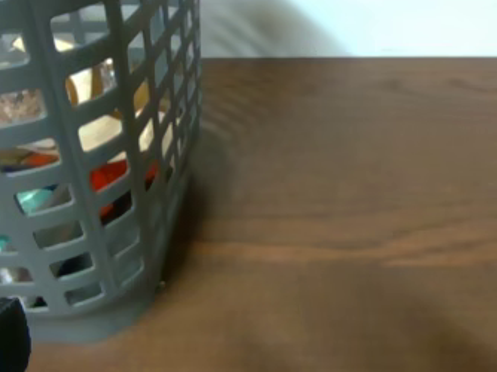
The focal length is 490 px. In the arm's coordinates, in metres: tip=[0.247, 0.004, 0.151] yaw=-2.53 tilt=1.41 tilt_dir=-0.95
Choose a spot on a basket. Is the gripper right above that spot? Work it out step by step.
Basket: at (8, 137)
Going straight down, the gripper lands: below the picture
Error right in the picture: about -0.106 m
Error up in the picture: about 0.094 m
Picture right, in the arm's axes = (cos(yaw), sin(yaw)) = (cos(-2.53), sin(-2.53)) = (-0.819, -0.574)
Picture up, in the arm's axes = (-sin(yaw), cos(yaw)) = (0.574, -0.819)
Move = error right * picture right + error up * picture up = -0.106 * (-0.819, -0.574) + 0.094 * (0.574, -0.819) = (0.141, -0.016) m
Goal = tip + move = (0.247, 0.004) + (0.141, -0.016) = (0.388, -0.012) m
Distance to move = sqrt(0.141^2 + (-0.016)^2) = 0.142 m
Lined up (within 0.02 m)? 0.142 >= 0.02, so no
